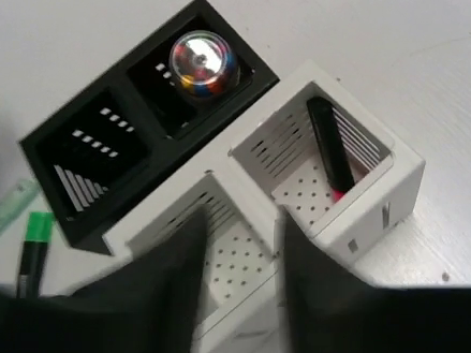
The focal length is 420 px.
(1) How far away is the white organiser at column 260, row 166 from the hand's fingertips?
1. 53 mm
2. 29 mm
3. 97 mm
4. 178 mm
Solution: 4
